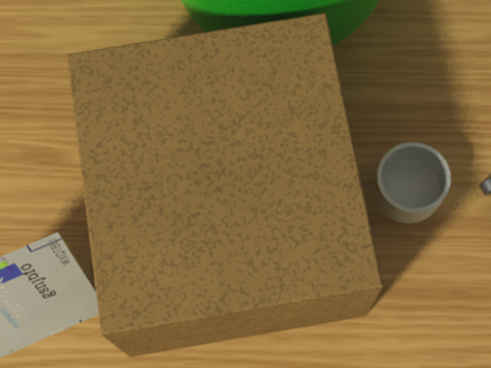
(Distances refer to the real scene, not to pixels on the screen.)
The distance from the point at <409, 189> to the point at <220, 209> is 12.3 cm.
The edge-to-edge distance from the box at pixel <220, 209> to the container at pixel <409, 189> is 1.6 cm.
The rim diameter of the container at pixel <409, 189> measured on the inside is 3.2 cm.
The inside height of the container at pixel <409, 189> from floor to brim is 1.8 cm.
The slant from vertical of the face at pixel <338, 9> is 5°.
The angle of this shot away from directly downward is 17°.
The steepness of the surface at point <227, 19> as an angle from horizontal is 84°.
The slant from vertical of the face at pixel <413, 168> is 90°.
